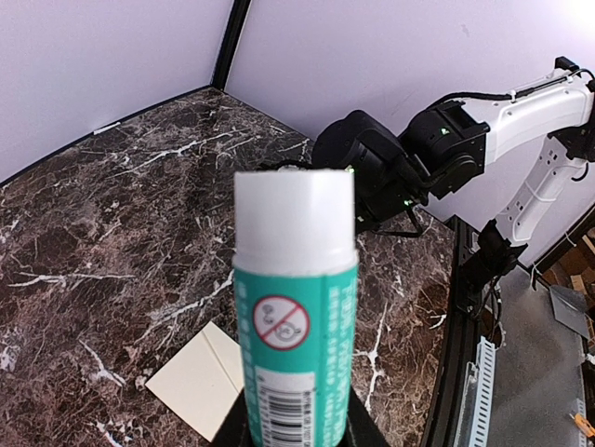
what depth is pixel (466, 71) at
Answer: Roughly 0.548 metres from the viewpoint.
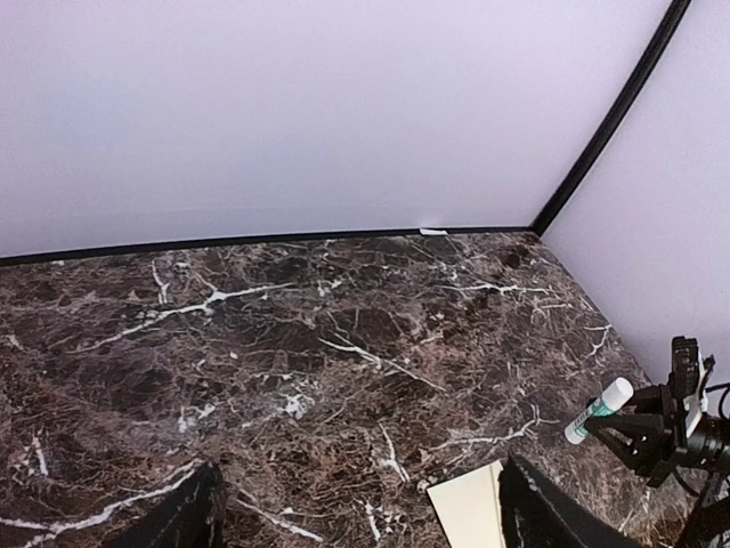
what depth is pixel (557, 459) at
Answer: Roughly 0.440 metres from the viewpoint.
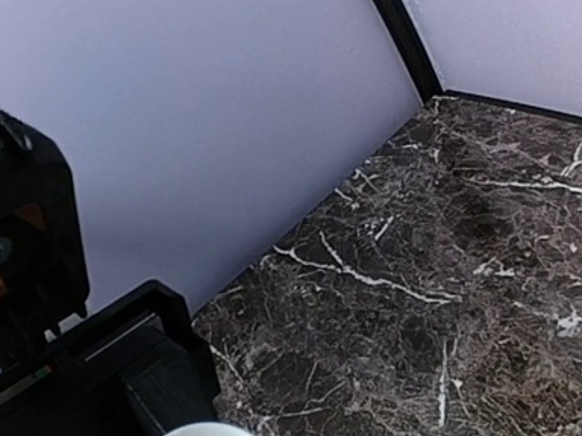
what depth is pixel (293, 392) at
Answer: Roughly 0.508 metres from the viewpoint.
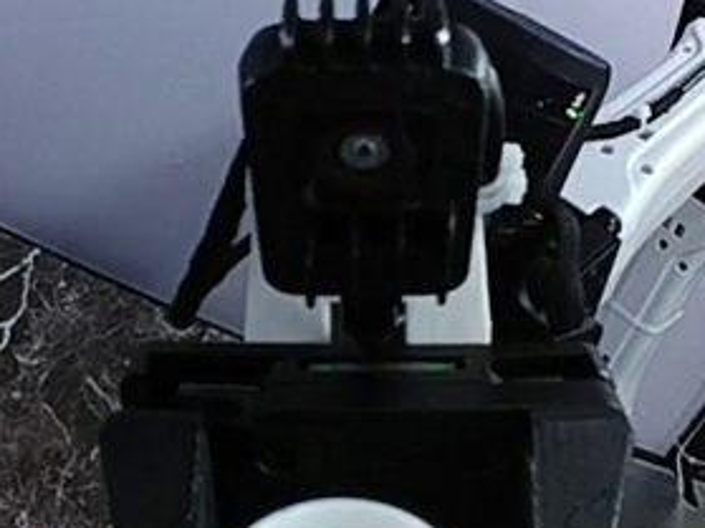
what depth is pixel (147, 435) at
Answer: Roughly 0.155 metres from the viewpoint.
